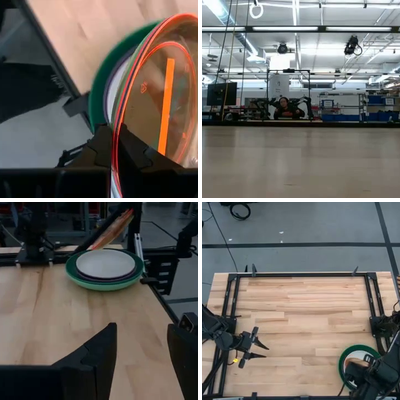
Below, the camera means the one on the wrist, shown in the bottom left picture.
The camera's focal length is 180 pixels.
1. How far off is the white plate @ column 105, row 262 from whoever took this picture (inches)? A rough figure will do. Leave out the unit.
24
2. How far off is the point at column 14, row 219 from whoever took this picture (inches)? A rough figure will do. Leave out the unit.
126
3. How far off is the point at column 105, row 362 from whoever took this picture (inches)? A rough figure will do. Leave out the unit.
3
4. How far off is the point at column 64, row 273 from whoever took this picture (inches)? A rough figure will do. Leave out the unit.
25
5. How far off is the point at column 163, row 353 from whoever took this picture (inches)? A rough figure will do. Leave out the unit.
14
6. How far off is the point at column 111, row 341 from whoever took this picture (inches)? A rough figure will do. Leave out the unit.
3
